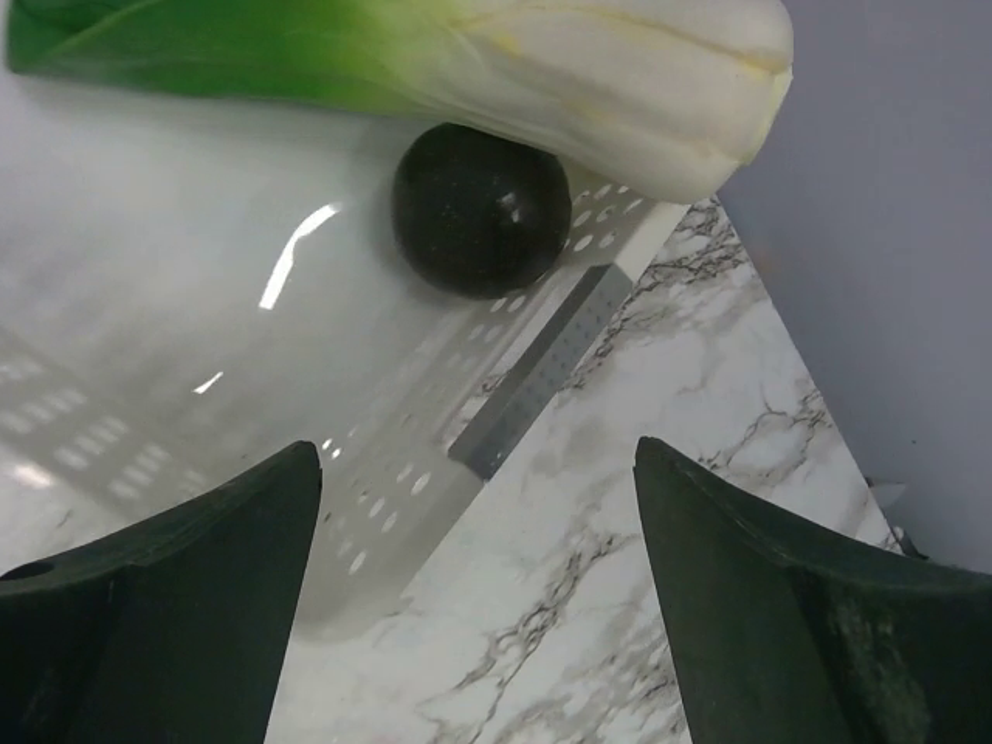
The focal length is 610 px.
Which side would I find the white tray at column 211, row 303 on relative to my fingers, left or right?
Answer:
Left
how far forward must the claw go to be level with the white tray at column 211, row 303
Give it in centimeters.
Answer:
About 8.4 centimeters
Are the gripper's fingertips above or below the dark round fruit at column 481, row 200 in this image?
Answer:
Below
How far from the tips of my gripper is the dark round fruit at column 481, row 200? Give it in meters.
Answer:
About 0.089 meters
